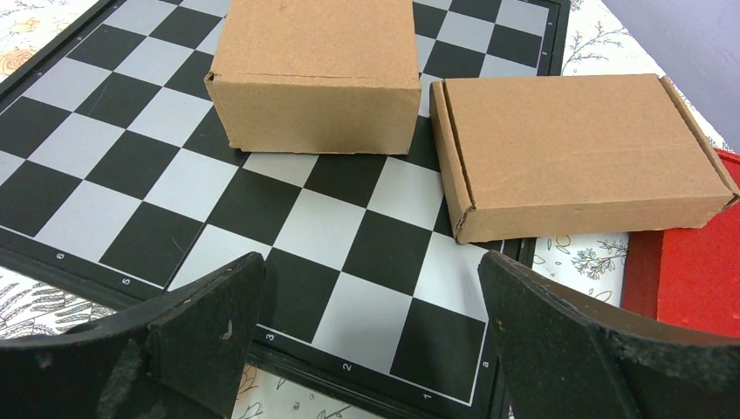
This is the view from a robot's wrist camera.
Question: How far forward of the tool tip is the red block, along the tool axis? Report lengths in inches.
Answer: Still 0.8 in.

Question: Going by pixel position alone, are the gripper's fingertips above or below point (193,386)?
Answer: In the 2D image, the gripper's fingertips are above point (193,386).

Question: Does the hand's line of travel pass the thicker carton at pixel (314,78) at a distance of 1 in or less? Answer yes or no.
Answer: no

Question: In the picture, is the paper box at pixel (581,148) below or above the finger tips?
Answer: In the picture, the paper box at pixel (581,148) is above the finger tips.

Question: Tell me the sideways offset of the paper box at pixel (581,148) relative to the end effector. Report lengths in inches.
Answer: Looks like 4.1 in right.

